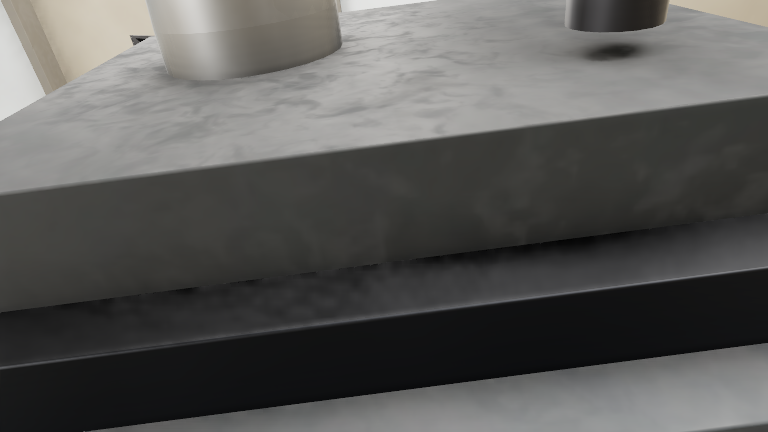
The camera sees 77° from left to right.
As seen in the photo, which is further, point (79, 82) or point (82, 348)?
point (79, 82)

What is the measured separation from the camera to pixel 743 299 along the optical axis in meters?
0.275

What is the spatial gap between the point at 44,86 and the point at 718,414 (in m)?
1.991

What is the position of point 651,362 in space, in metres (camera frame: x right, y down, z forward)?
(0.161, 0.088, 0.292)

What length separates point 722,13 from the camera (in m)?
1.807

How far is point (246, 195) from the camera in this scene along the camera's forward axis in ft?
0.905

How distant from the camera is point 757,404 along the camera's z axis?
0.262 metres

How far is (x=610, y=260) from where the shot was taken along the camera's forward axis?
28.4 centimetres

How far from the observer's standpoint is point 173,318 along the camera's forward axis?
0.283m

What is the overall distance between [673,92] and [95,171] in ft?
1.107

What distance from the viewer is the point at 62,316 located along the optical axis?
0.970ft

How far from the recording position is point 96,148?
0.310 metres

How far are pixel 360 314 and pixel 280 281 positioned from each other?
0.206ft

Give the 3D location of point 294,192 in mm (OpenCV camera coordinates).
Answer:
(-51, -13, 277)

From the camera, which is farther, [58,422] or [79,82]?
[79,82]

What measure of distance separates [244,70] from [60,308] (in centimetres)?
23.6

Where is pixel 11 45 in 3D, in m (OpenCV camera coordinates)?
(-1.233, -0.564, 1.605)

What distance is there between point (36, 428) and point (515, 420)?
0.924 ft

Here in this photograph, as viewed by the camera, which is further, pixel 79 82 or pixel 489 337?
pixel 79 82

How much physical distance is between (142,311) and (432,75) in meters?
0.257

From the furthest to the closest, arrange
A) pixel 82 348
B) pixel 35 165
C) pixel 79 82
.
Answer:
pixel 79 82 > pixel 35 165 > pixel 82 348

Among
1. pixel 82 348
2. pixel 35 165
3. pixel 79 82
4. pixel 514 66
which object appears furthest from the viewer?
pixel 79 82

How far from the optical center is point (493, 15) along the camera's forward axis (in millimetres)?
547
